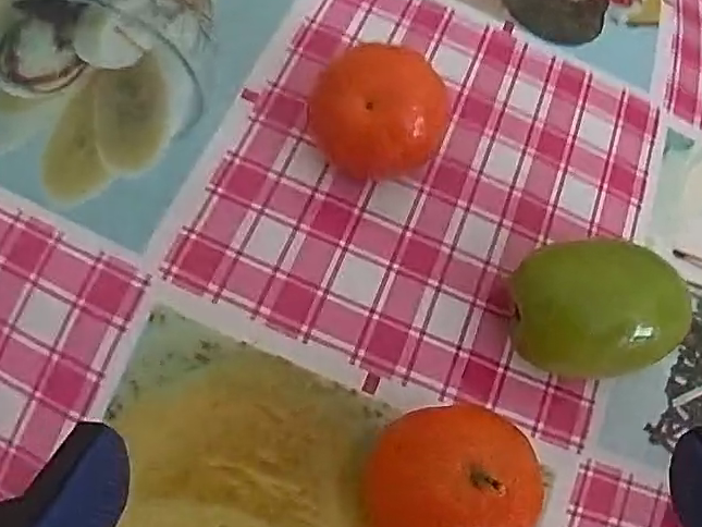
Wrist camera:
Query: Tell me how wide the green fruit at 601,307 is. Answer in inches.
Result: The green fruit at 601,307 is roughly 1.4 inches across.
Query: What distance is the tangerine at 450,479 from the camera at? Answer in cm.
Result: The distance from the camera to the tangerine at 450,479 is 13.0 centimetres.
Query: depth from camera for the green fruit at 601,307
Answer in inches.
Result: The depth of the green fruit at 601,307 is 6.1 inches.
